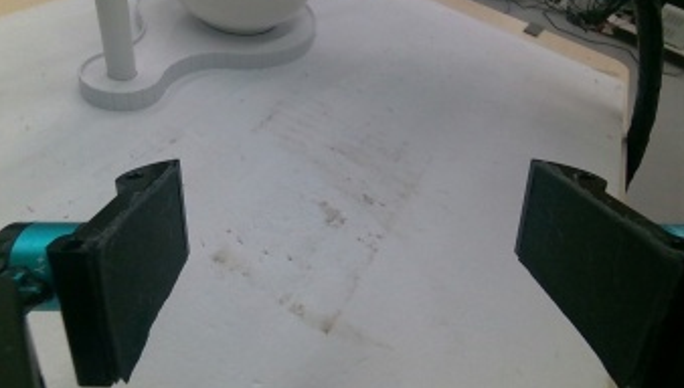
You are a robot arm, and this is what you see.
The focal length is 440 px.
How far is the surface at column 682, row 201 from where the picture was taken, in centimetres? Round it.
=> 156
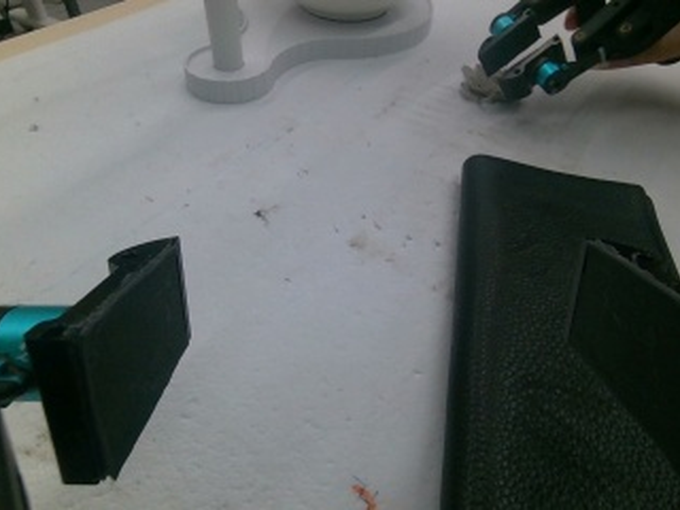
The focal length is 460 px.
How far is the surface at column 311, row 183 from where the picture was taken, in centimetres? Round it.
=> 25
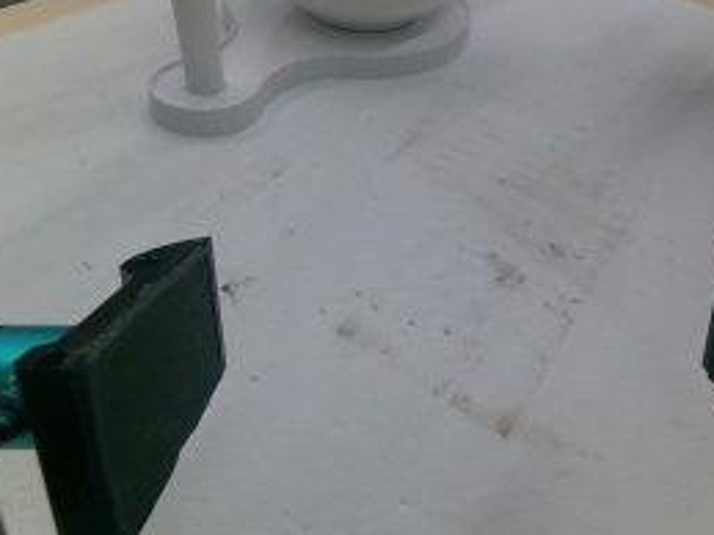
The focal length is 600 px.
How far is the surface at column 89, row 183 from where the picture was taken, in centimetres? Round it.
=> 29
